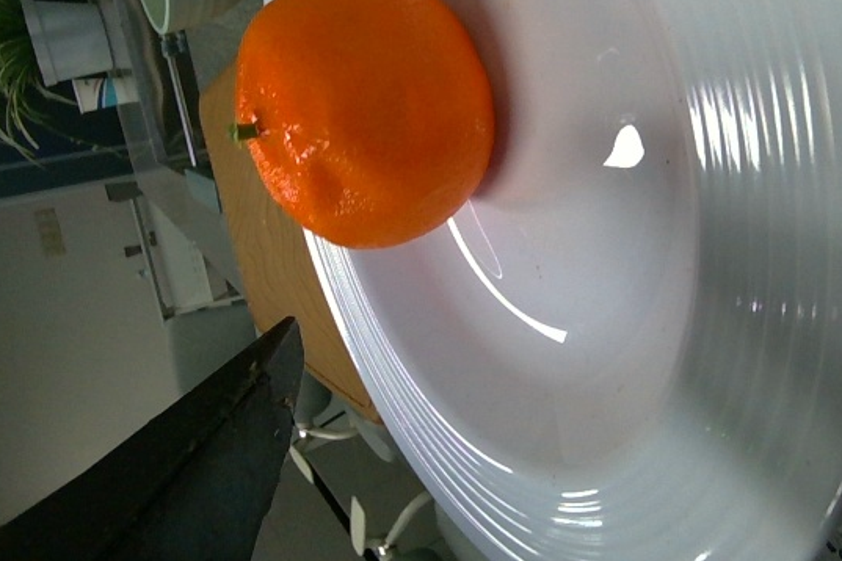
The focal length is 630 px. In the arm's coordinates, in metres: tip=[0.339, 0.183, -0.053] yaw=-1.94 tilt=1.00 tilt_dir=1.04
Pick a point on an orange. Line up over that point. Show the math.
Orange: at (362, 88)
Going straight down, the gripper lands at: (686, 279)
Gap right in the image: about -0.066 m
Gap up in the image: about 0.027 m
Image right, in the arm's axes = (cos(yaw), sin(yaw)) = (cos(-1.94), sin(-1.94)) = (-0.361, -0.933)
Image up, in the arm's axes = (-sin(yaw), cos(yaw)) = (0.933, -0.361)
Move = gap right * image right + gap up * image up = -0.066 * (-0.361, -0.933) + 0.027 * (0.933, -0.361) = (0.049, 0.052) m
New position = tip + move = (0.339, 0.183) + (0.049, 0.052) = (0.388, 0.235) m
Length of the move = sqrt(0.049^2 + 0.052^2) = 0.071 m
Lined up to begin with (within 0.02 m)? 0.071 >= 0.02, so no
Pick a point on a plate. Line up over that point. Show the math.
Plate: at (627, 362)
Going straight down, the gripper lands at: (686, 279)
Gap right in the image: about -0.010 m
Gap up in the image: about -0.025 m
Image right, in the arm's axes = (cos(yaw), sin(yaw)) = (cos(-1.94), sin(-1.94)) = (-0.361, -0.933)
Image up, in the arm's axes = (-sin(yaw), cos(yaw)) = (0.933, -0.361)
Move = gap right * image right + gap up * image up = -0.010 * (-0.361, -0.933) + (-0.025) * (0.933, -0.361) = (-0.020, 0.018) m
New position = tip + move = (0.339, 0.183) + (-0.020, 0.018) = (0.319, 0.201) m
Length of the move = sqrt((-0.020)^2 + 0.018^2) = 0.027 m
Lined up to begin with (within 0.02 m)? 0.027 >= 0.02, so no
